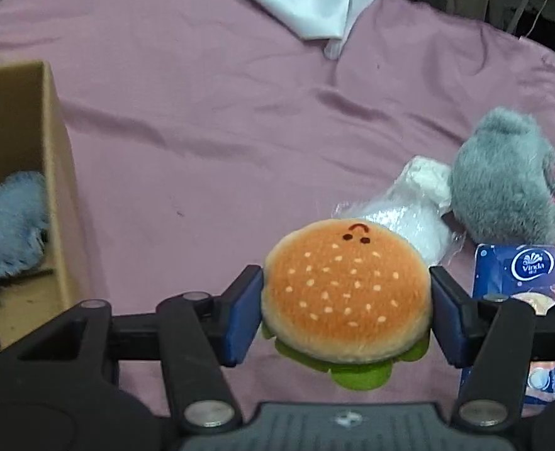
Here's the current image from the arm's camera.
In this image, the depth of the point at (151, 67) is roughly 37.5 centimetres.
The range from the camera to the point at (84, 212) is 27.9 centimetres.
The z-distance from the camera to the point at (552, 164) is 28.0 centimetres.
